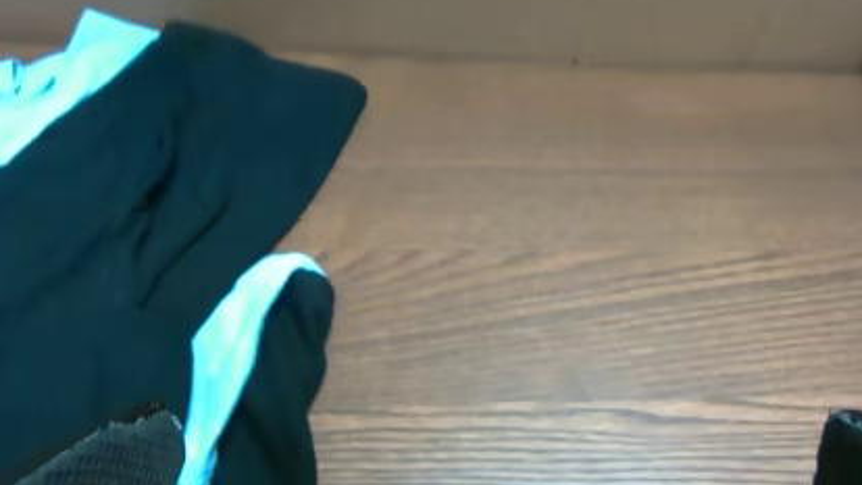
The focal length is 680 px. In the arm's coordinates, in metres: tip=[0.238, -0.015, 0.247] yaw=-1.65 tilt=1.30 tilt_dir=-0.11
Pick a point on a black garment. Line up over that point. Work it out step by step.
Black garment: pixel (32, 284)
Spot straight below the gripper: below the image
Offset right in the image ≈ -0.237 m
Offset up in the image ≈ 0.195 m
Image right, in the arm's axes = (cos(yaw), sin(yaw)) = (cos(-1.65), sin(-1.65)) = (-0.079, -0.997)
Image up, in the arm's axes = (-sin(yaw), cos(yaw)) = (0.997, -0.079)
Move = offset right * image right + offset up * image up = -0.237 * (-0.079, -0.997) + 0.195 * (0.997, -0.079) = (0.213, 0.221) m
New position = tip + move = (0.238, -0.015) + (0.213, 0.221) = (0.451, 0.206) m
Distance to move = sqrt(0.213^2 + 0.221^2) = 0.307 m
Lined up before the move (within 0.02 m)? 0.307 >= 0.02, so no
